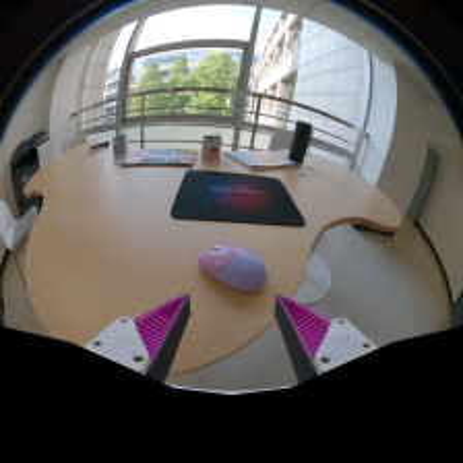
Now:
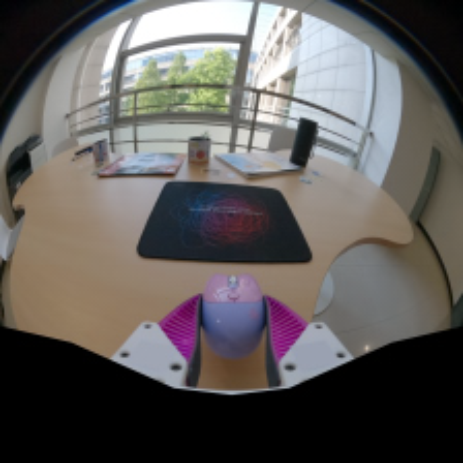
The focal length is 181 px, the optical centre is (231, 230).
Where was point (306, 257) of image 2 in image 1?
[301, 223]
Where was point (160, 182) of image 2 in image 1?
[181, 171]
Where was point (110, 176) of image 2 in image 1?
[134, 165]
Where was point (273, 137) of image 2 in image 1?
[273, 139]
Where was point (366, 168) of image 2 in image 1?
[362, 168]
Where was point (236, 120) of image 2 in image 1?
[238, 123]
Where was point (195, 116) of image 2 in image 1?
[198, 118]
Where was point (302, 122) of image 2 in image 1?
[299, 124]
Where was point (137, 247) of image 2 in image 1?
[170, 212]
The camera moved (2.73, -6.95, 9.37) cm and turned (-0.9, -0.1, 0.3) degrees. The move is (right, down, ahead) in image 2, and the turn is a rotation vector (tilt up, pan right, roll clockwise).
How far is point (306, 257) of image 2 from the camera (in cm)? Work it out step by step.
In image 1: (301, 223)
Lens distortion: too large to triangulate
Estimated depth ≈ 29.2 cm
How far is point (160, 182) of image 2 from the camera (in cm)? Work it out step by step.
In image 1: (181, 171)
Lens distortion: too large to triangulate
Estimated depth ≈ 43.2 cm
